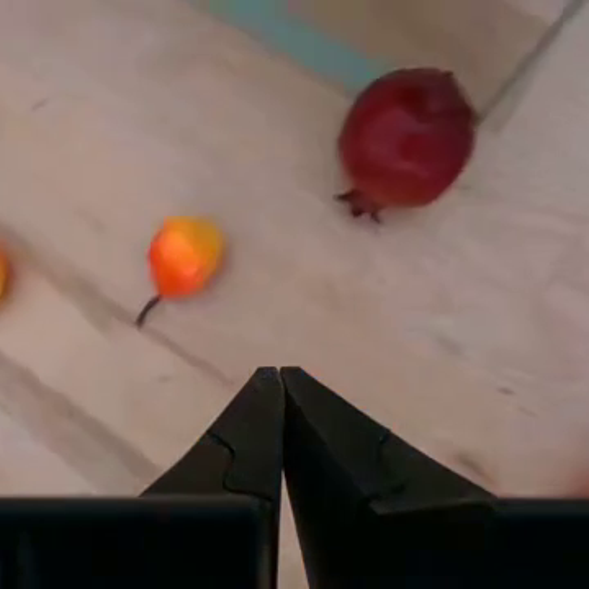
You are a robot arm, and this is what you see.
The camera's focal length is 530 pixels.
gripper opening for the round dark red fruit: 0.044 m.
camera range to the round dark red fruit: 0.173 m.
